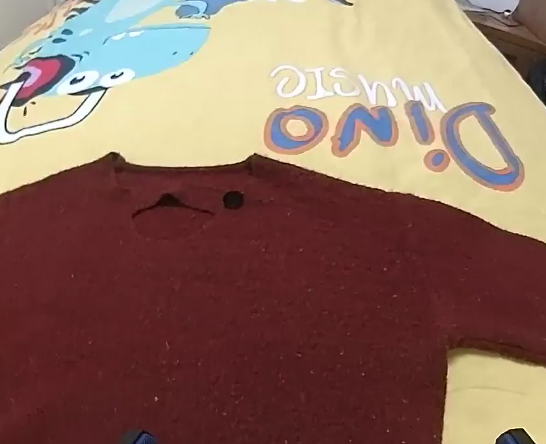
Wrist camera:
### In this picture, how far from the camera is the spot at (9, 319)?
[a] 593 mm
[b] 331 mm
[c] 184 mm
[b]

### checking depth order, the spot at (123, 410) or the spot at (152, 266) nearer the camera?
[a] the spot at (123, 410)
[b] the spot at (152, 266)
[a]

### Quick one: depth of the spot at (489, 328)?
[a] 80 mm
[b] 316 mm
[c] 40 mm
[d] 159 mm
[b]

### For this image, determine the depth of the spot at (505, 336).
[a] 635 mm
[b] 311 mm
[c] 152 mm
[b]

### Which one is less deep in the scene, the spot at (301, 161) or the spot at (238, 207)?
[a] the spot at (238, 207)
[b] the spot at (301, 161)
[a]

